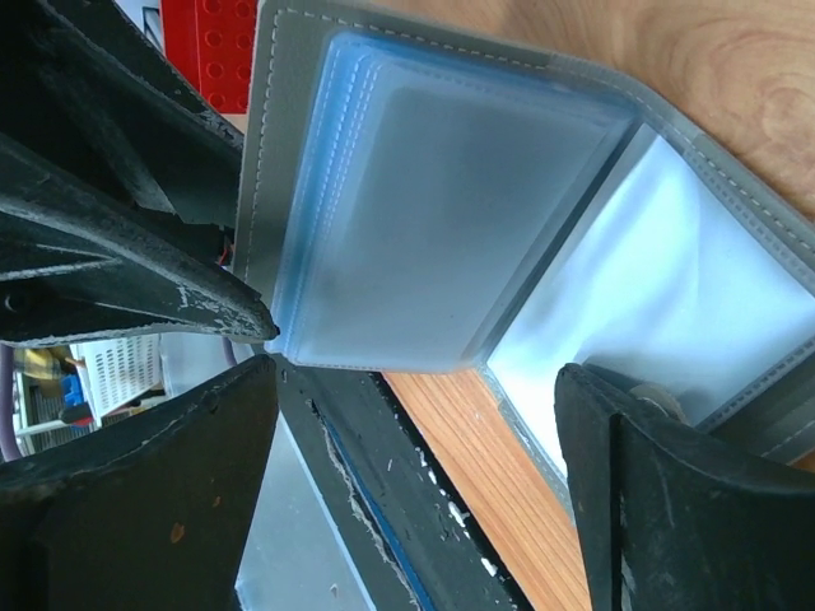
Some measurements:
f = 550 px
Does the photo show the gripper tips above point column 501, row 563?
yes
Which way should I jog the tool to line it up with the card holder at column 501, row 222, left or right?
right
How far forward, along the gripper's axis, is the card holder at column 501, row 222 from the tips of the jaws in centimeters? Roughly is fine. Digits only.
2
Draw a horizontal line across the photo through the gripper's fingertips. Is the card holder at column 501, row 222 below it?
no
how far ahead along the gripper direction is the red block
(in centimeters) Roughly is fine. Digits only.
22
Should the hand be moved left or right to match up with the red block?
left
